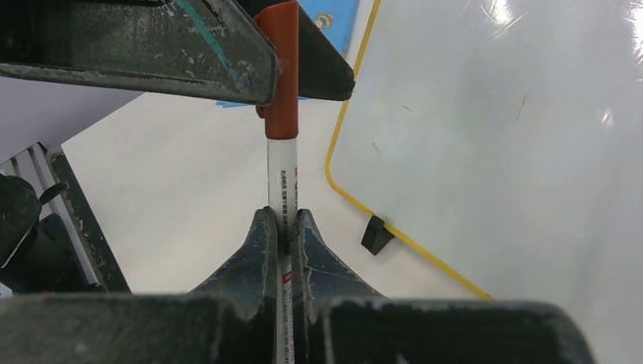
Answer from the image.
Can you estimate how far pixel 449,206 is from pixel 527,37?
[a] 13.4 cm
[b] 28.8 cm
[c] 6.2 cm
a
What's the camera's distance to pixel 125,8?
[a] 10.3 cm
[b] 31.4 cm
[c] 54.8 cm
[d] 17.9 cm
a
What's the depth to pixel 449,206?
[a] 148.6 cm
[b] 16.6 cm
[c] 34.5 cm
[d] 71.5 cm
c
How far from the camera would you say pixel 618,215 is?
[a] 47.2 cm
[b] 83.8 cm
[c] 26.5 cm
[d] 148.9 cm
c
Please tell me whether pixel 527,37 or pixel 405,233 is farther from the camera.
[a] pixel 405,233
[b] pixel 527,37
a
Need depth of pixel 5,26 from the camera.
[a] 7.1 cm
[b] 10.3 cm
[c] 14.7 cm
b
